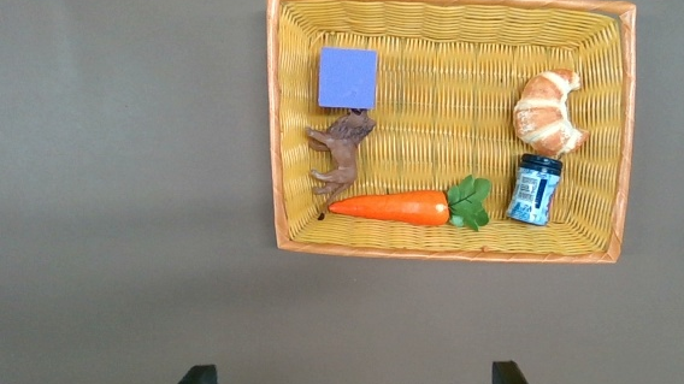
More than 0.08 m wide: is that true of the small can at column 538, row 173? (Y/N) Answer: N
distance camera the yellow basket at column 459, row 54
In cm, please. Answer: 55.2 cm
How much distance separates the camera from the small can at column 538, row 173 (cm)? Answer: 53.0 cm
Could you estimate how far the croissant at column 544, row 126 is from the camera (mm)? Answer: 521 mm
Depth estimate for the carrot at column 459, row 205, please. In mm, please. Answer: 547 mm
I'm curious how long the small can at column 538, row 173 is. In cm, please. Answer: 7.7 cm
